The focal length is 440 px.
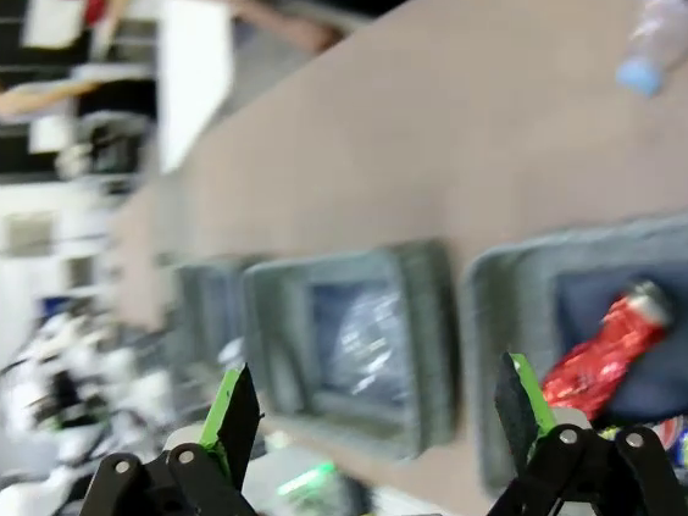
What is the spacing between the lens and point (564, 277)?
13.50 inches

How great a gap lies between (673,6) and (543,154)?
0.178 meters

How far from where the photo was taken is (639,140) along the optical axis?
0.941ft

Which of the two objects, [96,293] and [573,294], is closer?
[573,294]

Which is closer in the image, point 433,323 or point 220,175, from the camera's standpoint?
point 433,323

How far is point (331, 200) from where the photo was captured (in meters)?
0.597

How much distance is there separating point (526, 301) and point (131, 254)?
6.776ft

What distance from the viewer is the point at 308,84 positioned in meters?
0.624

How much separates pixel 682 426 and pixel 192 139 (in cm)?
149.2

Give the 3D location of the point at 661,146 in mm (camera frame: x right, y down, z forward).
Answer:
(242, -85, 272)

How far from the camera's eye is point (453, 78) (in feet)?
1.393

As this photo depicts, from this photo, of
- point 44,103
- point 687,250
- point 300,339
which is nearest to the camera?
point 687,250

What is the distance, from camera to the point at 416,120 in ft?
1.540

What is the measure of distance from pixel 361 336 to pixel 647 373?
0.290 meters

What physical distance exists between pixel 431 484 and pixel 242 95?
2.504 metres

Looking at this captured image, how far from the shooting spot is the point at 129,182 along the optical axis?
4507mm

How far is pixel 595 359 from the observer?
11.20 inches

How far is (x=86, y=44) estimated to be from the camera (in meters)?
4.511

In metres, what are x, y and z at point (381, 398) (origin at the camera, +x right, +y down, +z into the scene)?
(0.046, 0.174, 0.536)

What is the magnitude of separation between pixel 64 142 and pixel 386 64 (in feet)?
15.296

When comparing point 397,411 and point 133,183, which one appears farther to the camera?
point 133,183

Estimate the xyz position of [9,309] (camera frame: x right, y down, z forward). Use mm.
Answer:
(-3942, 605, 4191)

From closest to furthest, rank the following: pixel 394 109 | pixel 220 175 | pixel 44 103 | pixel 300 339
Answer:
pixel 394 109, pixel 300 339, pixel 220 175, pixel 44 103
